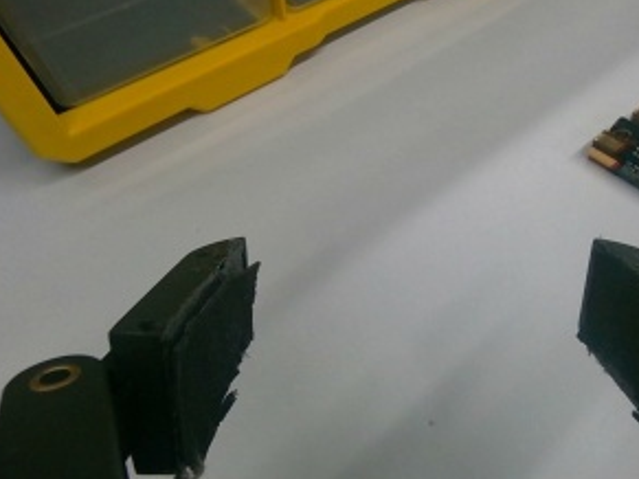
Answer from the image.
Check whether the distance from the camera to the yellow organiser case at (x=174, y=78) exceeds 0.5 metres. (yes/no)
no

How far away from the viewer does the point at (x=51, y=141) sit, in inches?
8.9 inches

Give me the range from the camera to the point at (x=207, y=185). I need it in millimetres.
234 millimetres

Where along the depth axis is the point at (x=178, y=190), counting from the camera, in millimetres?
234 millimetres

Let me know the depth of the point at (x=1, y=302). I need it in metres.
0.208 metres

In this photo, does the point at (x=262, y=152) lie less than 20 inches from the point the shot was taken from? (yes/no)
yes

